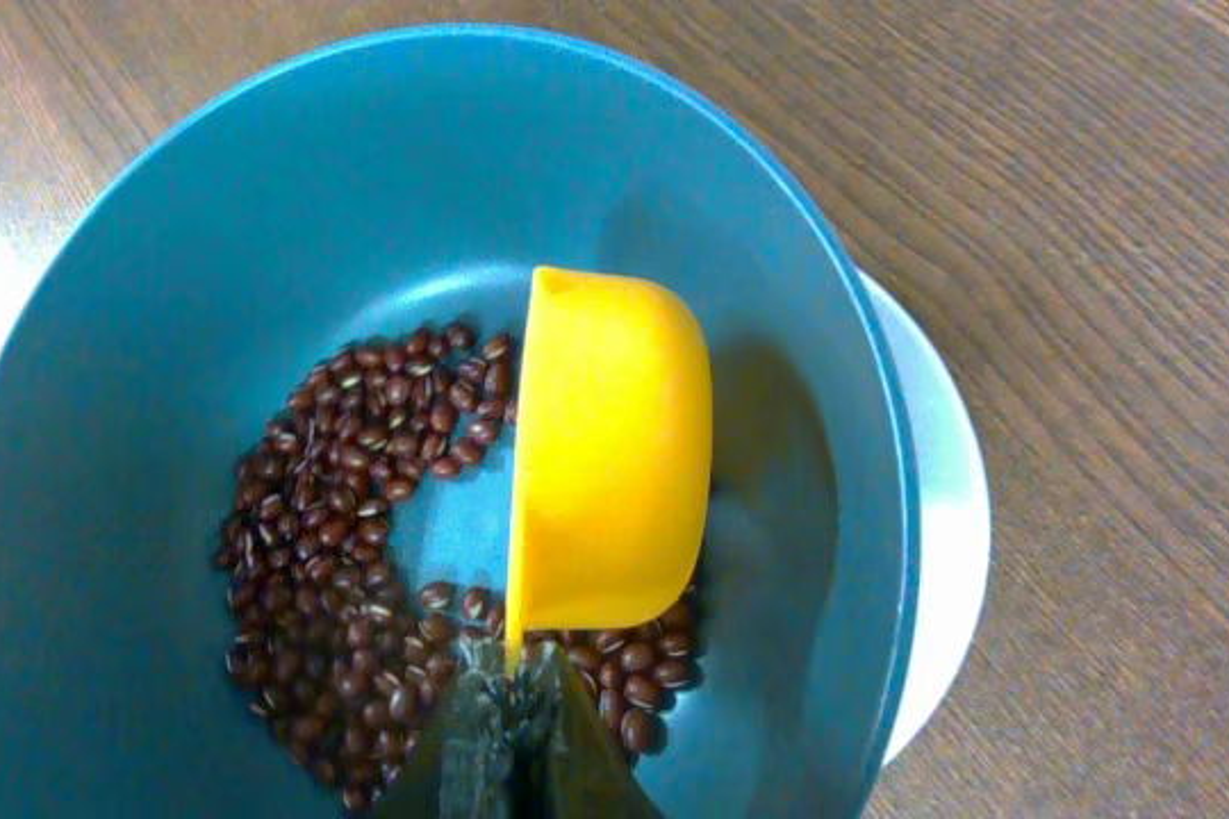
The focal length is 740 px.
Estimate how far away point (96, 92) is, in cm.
30.2
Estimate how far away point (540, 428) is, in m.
0.103
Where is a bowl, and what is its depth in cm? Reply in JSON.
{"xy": [444, 158], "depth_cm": 15.5}
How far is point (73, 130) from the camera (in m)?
0.301
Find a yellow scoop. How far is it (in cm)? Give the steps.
Position in the image: (611, 465)
Edges: (602, 625), (624, 278)
Apparent span = sqrt((624 - 602)^2 + (625 - 278)^2) = 348 px
True span ≈ 5.3 cm
Distance from the camera = focal length * true span / apparent span = 740 * 5.3 / 348 = 11.3 cm
